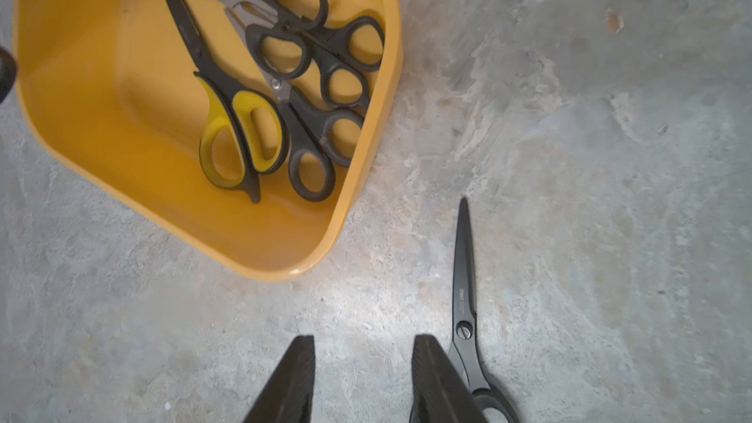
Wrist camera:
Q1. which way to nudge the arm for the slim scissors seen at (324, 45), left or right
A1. left

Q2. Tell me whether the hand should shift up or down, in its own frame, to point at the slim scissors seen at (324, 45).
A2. up

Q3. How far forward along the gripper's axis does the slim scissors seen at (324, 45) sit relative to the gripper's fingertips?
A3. approximately 15 cm

